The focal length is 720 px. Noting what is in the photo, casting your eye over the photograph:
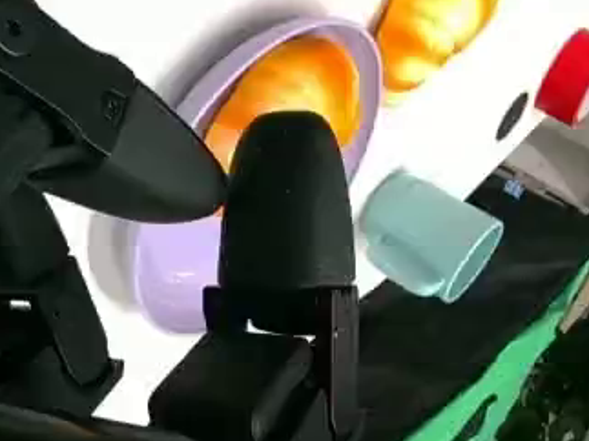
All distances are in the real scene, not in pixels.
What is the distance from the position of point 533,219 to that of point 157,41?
1.022 metres

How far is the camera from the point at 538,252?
117.0 cm

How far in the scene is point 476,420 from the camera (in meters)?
1.136

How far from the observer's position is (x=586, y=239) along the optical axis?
3.987 feet

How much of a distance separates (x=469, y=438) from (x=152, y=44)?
3.415 feet

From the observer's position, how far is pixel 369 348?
3.070ft

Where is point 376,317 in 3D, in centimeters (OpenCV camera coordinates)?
(11.2, 13.5, 98.1)

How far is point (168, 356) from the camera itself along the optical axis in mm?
452

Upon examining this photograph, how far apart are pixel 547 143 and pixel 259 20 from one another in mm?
1988

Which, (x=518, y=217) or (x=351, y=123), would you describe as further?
(x=518, y=217)

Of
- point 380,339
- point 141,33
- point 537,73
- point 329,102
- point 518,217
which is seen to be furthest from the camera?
point 518,217

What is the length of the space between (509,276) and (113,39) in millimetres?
938

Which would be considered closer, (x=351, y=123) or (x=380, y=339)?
(x=351, y=123)

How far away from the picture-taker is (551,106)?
0.808 metres

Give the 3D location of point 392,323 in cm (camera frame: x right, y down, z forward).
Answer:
(13.5, 14.3, 98.2)

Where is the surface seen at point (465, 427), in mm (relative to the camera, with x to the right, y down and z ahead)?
(263, 318, 1081)

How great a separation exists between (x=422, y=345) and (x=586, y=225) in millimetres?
444

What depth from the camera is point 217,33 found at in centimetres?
33.5

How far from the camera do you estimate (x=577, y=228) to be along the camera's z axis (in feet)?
4.023

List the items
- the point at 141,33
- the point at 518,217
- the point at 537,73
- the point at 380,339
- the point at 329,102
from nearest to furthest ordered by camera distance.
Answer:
1. the point at 141,33
2. the point at 329,102
3. the point at 537,73
4. the point at 380,339
5. the point at 518,217

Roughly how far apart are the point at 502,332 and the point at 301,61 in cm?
78.1

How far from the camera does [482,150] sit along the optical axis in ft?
2.480

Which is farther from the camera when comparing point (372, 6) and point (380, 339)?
point (380, 339)
